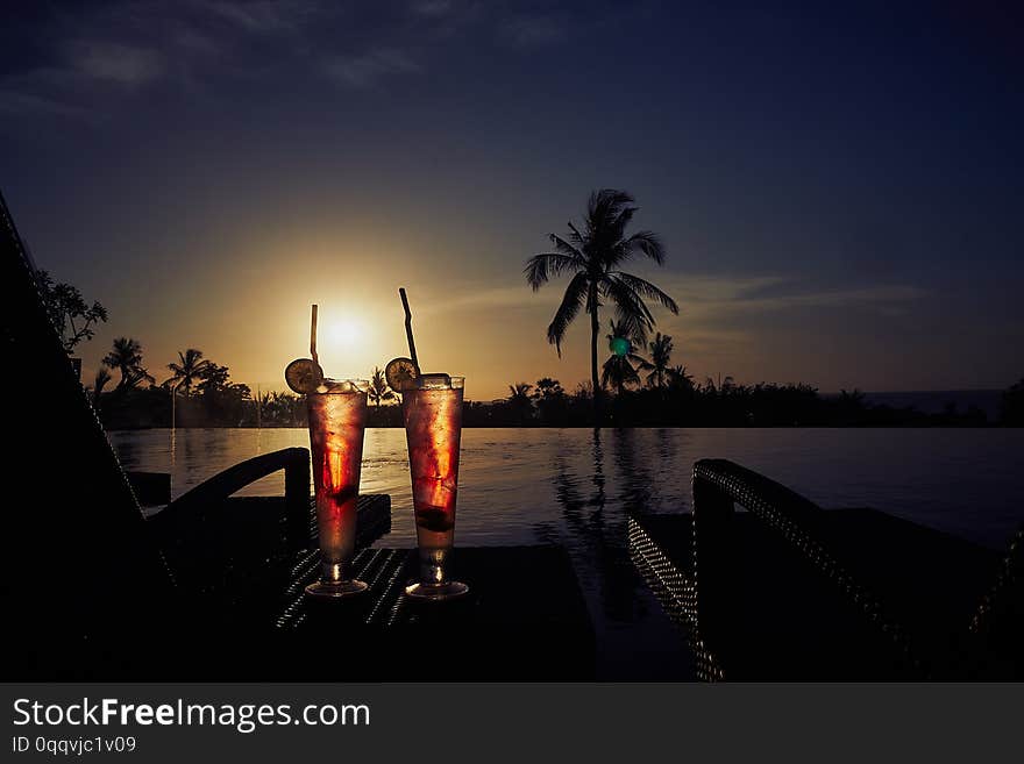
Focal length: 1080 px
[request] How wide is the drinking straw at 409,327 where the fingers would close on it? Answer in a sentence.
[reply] The estimated width of the drinking straw at 409,327 is 0.7 cm.
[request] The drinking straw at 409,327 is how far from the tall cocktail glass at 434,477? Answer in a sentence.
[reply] A straight line from the tall cocktail glass at 434,477 to the drinking straw at 409,327 would be 30.6 cm long.
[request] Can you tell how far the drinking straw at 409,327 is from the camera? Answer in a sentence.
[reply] Looking through the camera, the drinking straw at 409,327 is about 131.4 cm away.
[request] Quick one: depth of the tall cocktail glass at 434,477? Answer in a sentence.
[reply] The depth of the tall cocktail glass at 434,477 is 105.9 cm.
